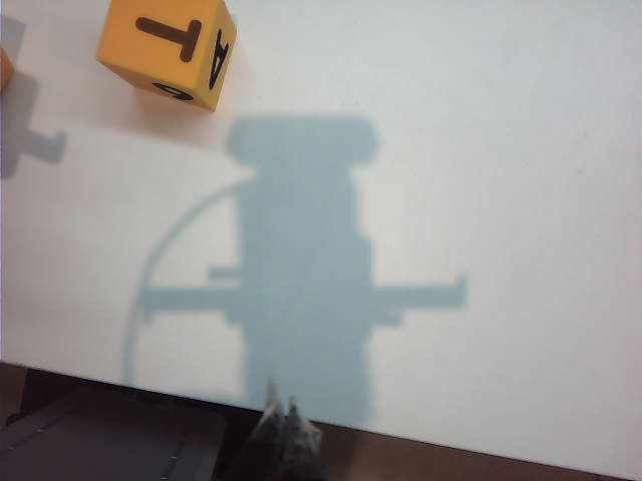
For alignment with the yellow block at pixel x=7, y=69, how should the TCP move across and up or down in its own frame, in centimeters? Move 18.3 centimeters to the left and 2.7 centimeters up.
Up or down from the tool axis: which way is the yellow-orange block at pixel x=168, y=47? It's up.
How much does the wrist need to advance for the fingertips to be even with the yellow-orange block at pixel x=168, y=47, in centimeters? Around 17.9 centimeters forward.
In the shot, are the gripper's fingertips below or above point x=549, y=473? In the shot, the gripper's fingertips are above point x=549, y=473.
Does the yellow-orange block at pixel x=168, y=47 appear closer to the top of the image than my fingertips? Yes.
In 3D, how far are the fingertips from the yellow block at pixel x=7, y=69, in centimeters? Approximately 28.2 centimeters.
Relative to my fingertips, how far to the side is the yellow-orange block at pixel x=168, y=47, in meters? From here, 0.073 meters to the left.
